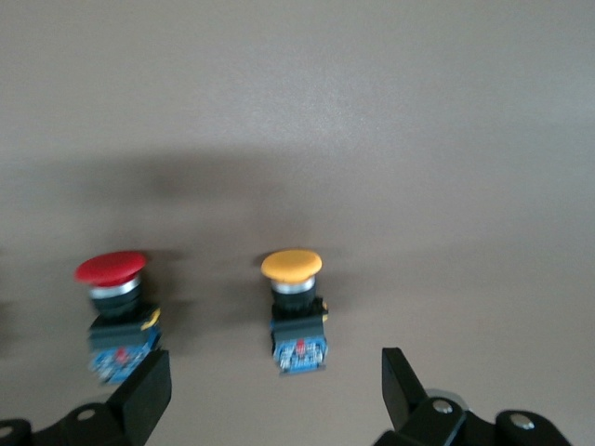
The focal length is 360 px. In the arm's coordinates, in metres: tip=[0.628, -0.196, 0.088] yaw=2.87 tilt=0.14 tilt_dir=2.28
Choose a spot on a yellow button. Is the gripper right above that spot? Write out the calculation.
Yellow button: pixel (292, 265)
Spot straight below the gripper: (268, 292)
Error right in the picture: about 0.016 m
Error up in the picture: about 0.018 m
Picture right, in the arm's axes = (cos(yaw), sin(yaw)) = (cos(2.87), sin(2.87)) = (-0.963, 0.268)
Picture up, in the arm's axes = (-sin(yaw), cos(yaw)) = (-0.268, -0.963)
Move = error right * picture right + error up * picture up = 0.016 * (-0.963, 0.268) + 0.018 * (-0.268, -0.963) = (-0.020, -0.013) m
Goal = tip + move = (0.628, -0.196) + (-0.020, -0.013) = (0.608, -0.209) m
Length of the move = sqrt((-0.020)^2 + (-0.013)^2) = 0.024 m
Lined up (within 0.02 m)? 0.024 >= 0.02, so no
